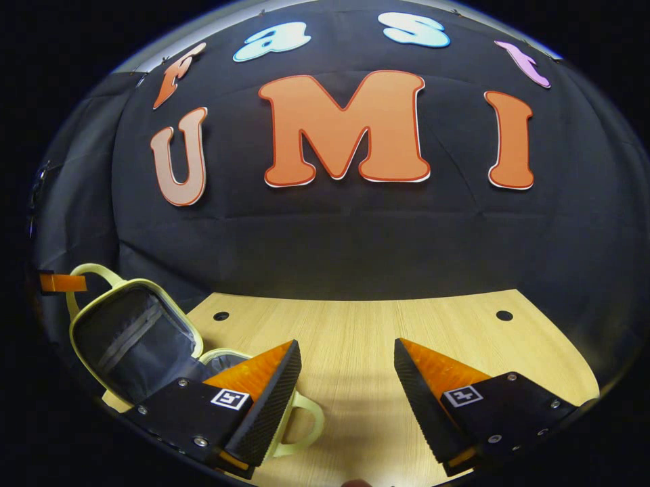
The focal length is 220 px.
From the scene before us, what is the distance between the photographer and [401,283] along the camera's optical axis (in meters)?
0.550

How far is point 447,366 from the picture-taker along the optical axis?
9.0 centimetres

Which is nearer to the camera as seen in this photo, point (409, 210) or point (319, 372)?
point (319, 372)

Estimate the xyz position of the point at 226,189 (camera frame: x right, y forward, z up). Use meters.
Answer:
(-0.233, 0.483, 0.151)

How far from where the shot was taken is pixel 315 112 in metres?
0.382

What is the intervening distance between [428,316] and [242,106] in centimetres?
73.7

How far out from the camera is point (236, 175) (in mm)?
465

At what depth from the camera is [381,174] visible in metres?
0.421

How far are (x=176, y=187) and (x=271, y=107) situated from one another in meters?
0.340

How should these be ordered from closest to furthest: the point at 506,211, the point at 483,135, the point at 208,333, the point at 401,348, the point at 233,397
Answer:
the point at 233,397 → the point at 401,348 → the point at 483,135 → the point at 506,211 → the point at 208,333

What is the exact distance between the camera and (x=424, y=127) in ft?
1.187

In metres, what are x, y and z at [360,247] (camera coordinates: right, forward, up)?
(0.082, 0.511, -0.008)

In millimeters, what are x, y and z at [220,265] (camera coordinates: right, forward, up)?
(-303, 595, -65)

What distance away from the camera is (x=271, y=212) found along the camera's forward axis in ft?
1.630

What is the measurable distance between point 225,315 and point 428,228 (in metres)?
0.585

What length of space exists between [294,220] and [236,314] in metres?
0.335

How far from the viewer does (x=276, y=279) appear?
0.593m

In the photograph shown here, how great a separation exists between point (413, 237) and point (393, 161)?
0.647 feet

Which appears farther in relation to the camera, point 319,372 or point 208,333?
point 208,333

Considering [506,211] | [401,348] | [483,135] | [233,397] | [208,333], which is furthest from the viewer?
[208,333]

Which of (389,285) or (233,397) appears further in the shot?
(389,285)

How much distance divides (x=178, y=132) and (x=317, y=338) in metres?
0.709

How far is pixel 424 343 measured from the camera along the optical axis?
408 millimetres
